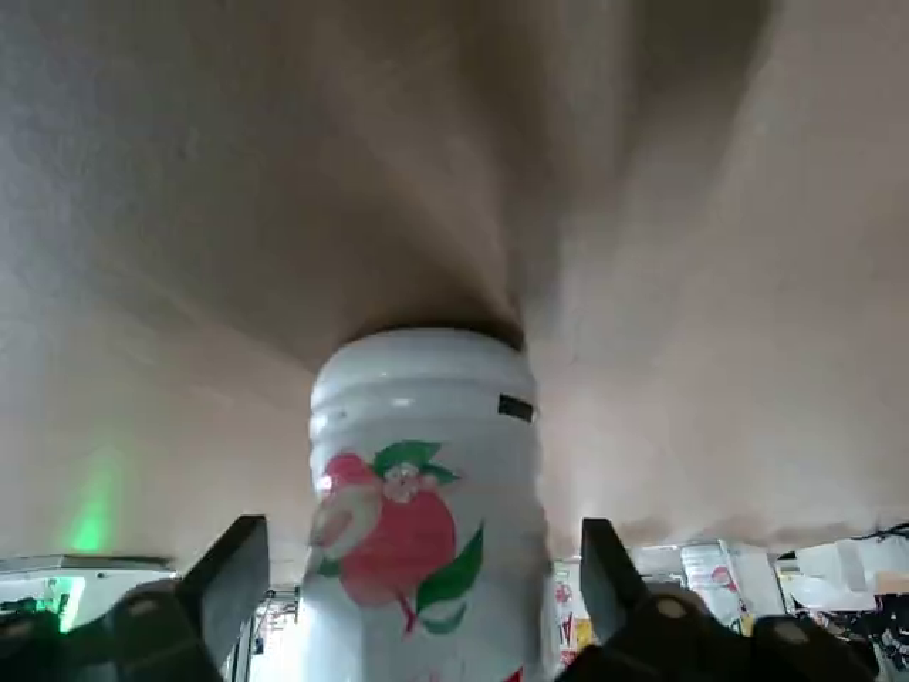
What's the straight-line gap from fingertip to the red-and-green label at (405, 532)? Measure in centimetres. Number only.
4.0

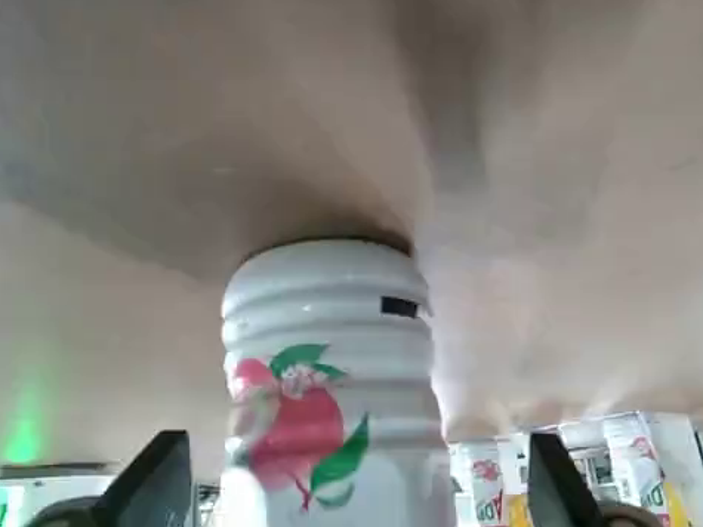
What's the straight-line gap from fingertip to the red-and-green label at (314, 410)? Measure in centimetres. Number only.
2.1

